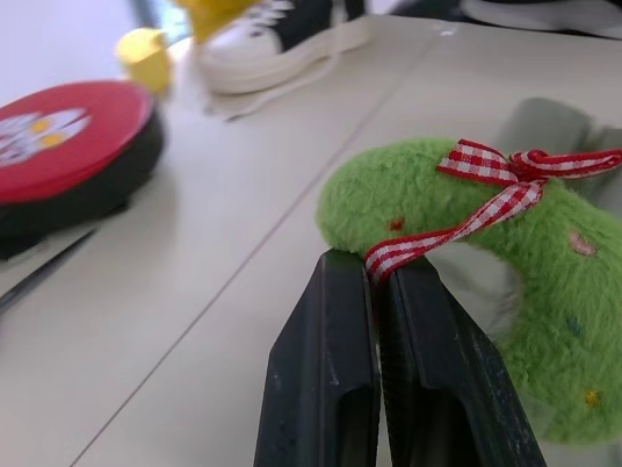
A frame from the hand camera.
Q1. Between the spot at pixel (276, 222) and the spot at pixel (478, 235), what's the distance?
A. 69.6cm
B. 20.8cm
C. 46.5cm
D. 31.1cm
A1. D

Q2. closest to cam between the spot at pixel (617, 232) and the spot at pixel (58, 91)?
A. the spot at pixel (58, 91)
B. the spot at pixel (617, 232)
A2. B

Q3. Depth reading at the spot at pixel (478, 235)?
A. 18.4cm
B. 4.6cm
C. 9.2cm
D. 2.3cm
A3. C

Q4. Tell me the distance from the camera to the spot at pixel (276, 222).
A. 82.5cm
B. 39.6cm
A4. B

